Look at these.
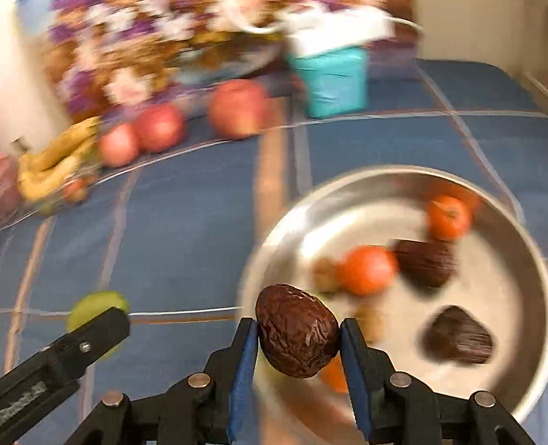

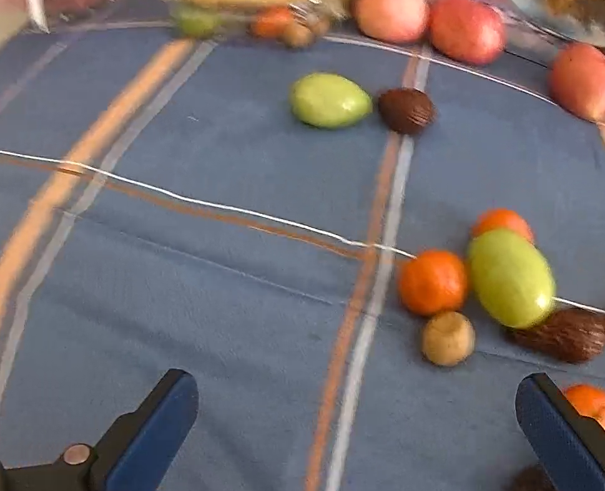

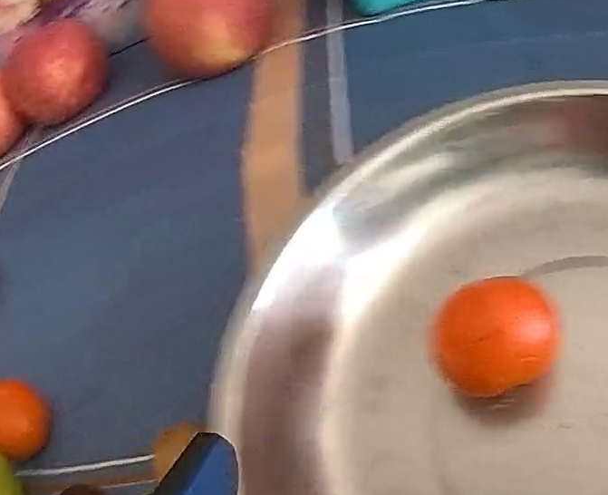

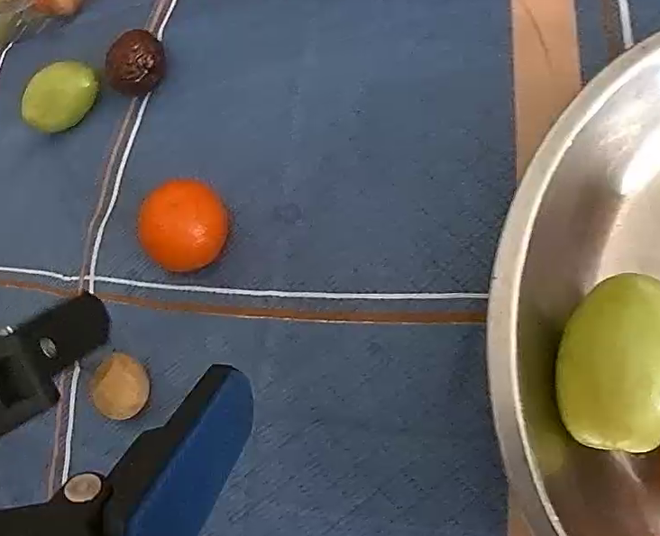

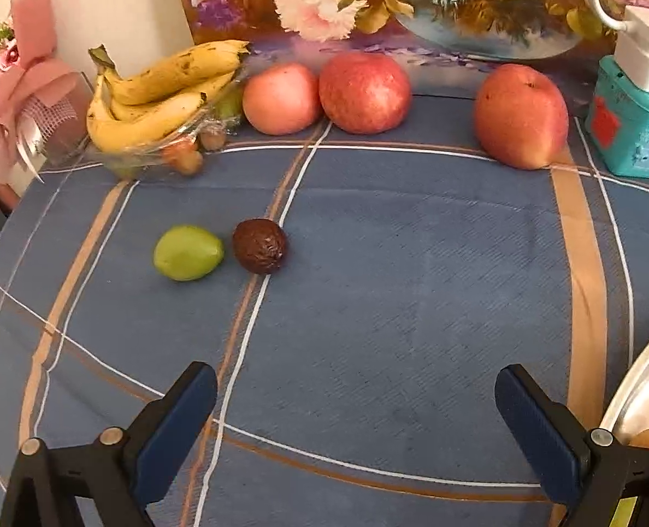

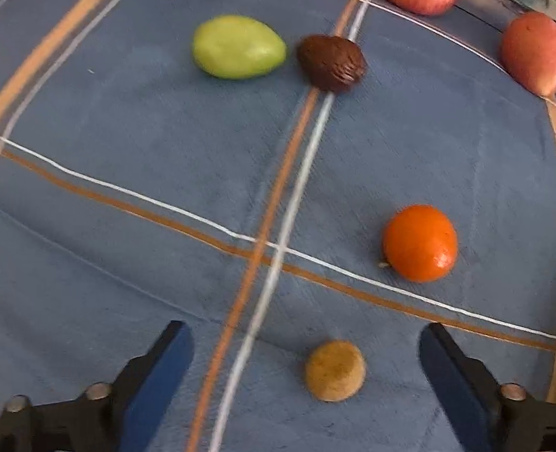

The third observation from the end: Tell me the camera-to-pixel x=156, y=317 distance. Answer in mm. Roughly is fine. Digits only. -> 225
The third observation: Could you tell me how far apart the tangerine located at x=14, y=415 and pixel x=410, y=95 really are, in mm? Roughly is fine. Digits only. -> 226
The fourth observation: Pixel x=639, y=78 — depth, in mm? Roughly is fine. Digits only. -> 146
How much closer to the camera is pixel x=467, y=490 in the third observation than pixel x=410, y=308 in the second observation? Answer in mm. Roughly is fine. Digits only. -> 30
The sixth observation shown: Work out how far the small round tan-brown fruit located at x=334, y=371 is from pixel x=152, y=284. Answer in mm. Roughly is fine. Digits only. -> 87
